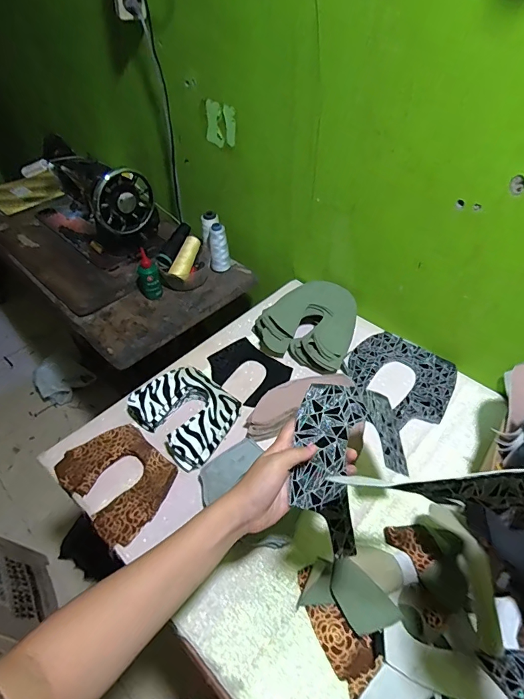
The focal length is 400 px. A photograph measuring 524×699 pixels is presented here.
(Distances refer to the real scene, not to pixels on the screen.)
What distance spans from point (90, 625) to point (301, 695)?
0.899 ft

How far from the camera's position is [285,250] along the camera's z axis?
888 millimetres

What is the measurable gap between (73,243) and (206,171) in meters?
0.38

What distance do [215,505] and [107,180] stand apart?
26.49 inches

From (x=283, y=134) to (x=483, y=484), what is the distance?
26.58 inches

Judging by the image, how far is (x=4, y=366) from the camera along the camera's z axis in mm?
1679

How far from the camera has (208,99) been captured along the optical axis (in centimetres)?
80.1

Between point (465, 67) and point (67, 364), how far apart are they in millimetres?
1451

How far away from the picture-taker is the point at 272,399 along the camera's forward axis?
2.217ft

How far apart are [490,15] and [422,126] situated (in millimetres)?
134

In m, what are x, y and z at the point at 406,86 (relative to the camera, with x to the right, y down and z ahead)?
(0.194, -0.352, 0.540)

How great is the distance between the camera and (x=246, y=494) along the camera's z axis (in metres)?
0.39

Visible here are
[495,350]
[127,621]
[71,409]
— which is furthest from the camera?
[71,409]

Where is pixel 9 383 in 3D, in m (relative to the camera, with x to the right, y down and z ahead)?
(-1.026, 0.140, 1.640)

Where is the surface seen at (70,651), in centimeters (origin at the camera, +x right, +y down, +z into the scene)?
(-14.4, 22.7, 30.3)

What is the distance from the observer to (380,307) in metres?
0.79

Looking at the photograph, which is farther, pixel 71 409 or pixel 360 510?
pixel 71 409

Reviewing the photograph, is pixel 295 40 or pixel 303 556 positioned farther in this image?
pixel 295 40

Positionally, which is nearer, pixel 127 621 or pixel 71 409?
pixel 127 621

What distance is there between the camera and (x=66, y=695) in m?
0.29

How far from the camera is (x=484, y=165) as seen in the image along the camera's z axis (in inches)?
20.76

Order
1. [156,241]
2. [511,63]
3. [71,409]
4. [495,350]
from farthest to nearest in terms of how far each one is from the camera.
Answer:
[71,409] → [156,241] → [495,350] → [511,63]

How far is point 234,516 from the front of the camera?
387mm
